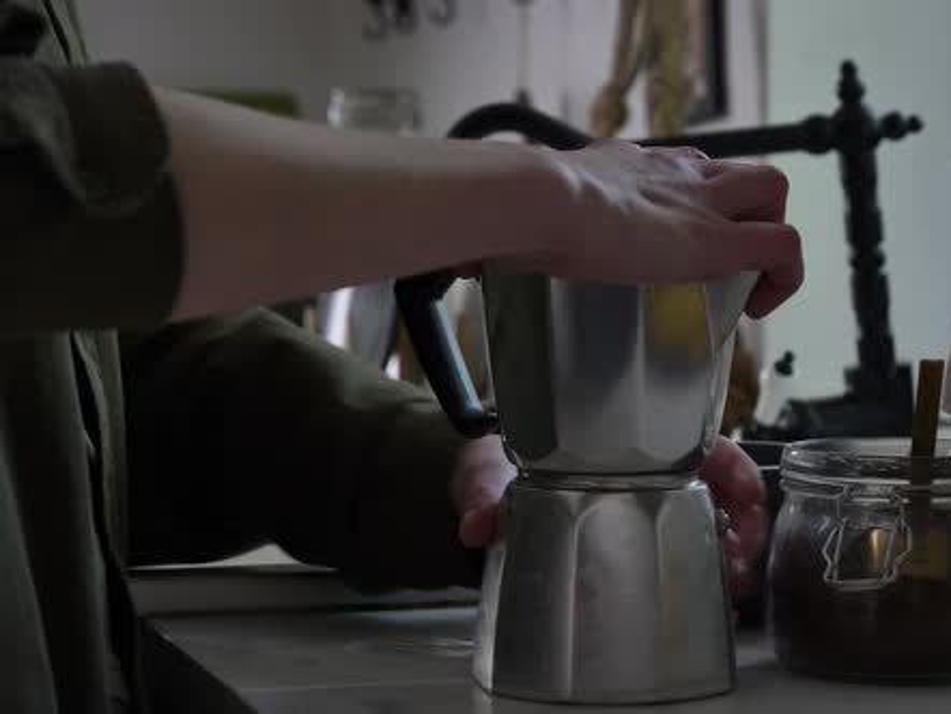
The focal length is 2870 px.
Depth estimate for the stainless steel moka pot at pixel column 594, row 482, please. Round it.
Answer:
112 cm.
